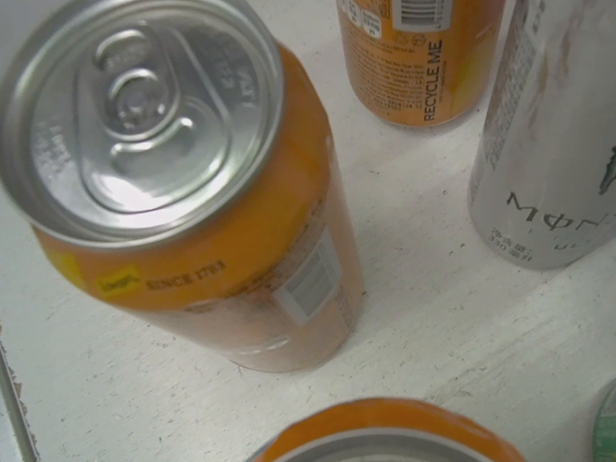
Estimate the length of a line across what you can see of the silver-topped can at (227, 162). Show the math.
Actual size ≈ 5.8 cm
Edges: (55, 267), (321, 105)
Apparent size = √((321 - 55)² + (267 - 105)²) = 311 px
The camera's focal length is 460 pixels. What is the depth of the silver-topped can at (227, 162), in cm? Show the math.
Distance = focal length · actual size / apparent size = 460 · 5.8 / 311 = 8.6 cm
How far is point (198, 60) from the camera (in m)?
0.09
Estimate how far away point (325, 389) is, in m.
0.18
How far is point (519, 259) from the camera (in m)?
0.18
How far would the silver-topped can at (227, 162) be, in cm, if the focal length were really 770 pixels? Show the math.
Distance = focal length · actual size / apparent size = 770 · 5.8 / 311 = 14.4 cm
